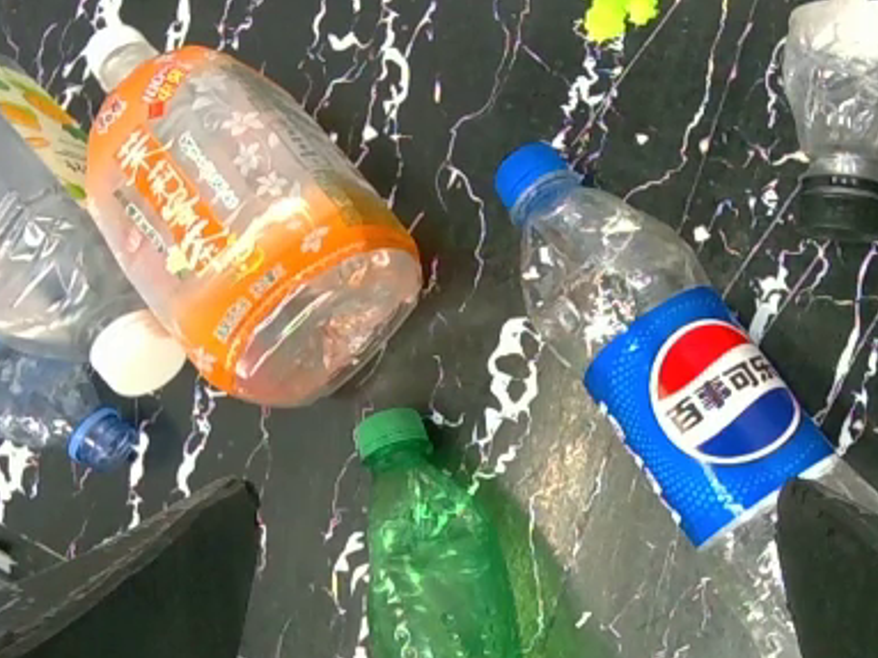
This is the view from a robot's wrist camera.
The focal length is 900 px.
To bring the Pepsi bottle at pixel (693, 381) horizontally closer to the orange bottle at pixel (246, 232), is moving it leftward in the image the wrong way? no
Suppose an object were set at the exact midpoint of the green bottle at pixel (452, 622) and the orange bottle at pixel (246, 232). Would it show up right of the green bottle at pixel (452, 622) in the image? no
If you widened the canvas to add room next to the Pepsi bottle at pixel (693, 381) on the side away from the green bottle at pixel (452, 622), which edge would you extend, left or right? right
